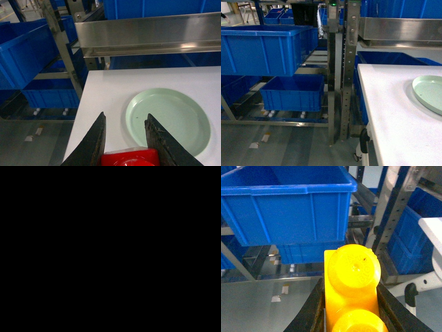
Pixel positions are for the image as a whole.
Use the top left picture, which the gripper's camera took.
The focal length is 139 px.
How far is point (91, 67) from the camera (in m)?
0.541
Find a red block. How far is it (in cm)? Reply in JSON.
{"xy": [130, 157], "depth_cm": 7.0}
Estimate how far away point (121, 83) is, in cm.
44.0
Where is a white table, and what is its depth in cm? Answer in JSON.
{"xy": [103, 86], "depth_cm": 43.9}
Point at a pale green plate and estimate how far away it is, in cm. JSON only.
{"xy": [169, 119], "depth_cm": 33.4}
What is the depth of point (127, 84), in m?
0.434
